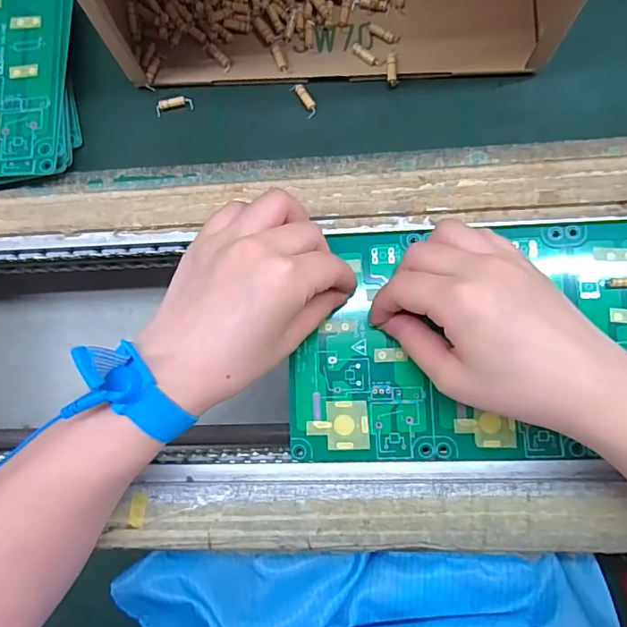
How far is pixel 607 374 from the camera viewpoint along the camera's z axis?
23.4cm

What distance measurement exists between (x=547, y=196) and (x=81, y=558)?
337mm

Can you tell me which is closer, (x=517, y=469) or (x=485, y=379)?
(x=485, y=379)

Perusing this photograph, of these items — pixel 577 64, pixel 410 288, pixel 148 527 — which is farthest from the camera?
pixel 577 64

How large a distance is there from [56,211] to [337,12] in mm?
220

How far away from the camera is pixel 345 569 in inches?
16.61

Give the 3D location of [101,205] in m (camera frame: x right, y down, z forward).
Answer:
(-0.137, -0.069, 0.315)

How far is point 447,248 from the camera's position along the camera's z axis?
0.265 m

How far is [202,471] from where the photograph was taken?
0.295 meters

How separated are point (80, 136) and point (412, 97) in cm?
21.6

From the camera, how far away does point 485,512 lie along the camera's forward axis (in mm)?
280

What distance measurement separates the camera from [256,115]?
31.8 cm

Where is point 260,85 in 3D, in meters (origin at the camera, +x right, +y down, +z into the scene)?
(-0.034, -0.146, 0.319)

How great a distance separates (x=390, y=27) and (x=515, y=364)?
22.3 cm

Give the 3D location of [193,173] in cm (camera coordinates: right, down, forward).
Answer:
(-7.6, -8.9, 31.3)

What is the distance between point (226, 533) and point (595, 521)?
0.202 meters

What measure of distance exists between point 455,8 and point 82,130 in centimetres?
25.1

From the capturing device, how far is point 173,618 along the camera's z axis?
418mm

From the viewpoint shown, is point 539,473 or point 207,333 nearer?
point 207,333

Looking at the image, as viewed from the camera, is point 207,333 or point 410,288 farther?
point 410,288

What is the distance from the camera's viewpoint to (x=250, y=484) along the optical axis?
28.7cm

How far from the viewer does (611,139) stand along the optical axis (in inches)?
12.02

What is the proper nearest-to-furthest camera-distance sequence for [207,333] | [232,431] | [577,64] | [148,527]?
[207,333] < [148,527] < [577,64] < [232,431]
